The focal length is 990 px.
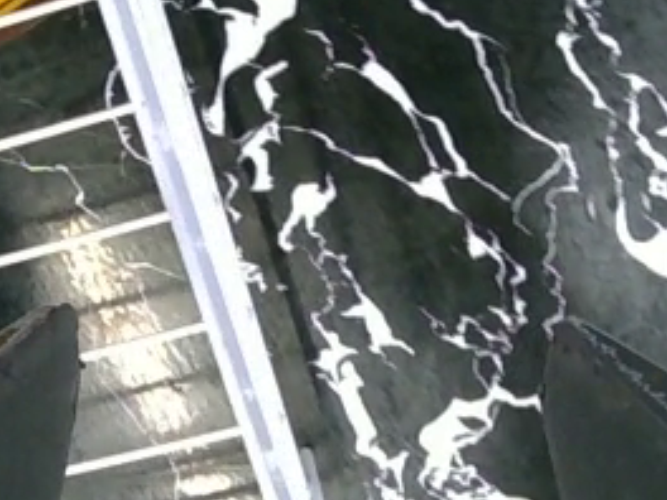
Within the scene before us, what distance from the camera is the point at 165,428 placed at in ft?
0.969

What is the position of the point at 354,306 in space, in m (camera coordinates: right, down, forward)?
(0.006, 0.016, 0.281)

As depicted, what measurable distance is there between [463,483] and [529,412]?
29 mm

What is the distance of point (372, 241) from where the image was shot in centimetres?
27.5

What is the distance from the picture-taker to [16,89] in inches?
10.66

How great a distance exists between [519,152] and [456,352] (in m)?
0.059

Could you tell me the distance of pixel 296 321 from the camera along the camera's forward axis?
28.3cm

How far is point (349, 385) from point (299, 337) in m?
0.020

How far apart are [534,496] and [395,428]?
0.150 feet

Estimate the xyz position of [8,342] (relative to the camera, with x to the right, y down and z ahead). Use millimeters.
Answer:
(-43, 12, 129)

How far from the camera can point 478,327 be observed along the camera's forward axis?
0.280 meters

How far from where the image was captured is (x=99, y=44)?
0.871ft

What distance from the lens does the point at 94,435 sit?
298 millimetres

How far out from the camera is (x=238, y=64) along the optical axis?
264mm

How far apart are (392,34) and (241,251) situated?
0.073 meters

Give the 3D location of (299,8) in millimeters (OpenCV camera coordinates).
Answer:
(-9, -64, 259)

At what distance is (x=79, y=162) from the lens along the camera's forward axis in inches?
10.84

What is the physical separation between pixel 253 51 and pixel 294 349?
3.36 inches
